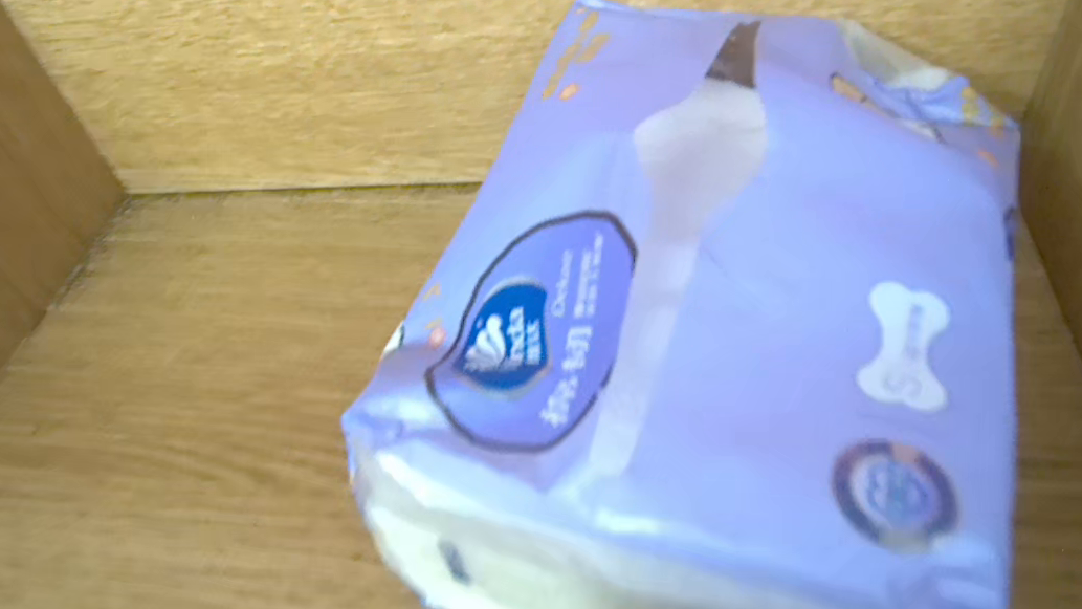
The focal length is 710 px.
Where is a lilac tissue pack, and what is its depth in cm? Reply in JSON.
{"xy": [684, 412], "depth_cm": 10.4}
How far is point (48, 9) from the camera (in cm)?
22.3
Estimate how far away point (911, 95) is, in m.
0.163
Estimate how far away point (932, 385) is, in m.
0.102
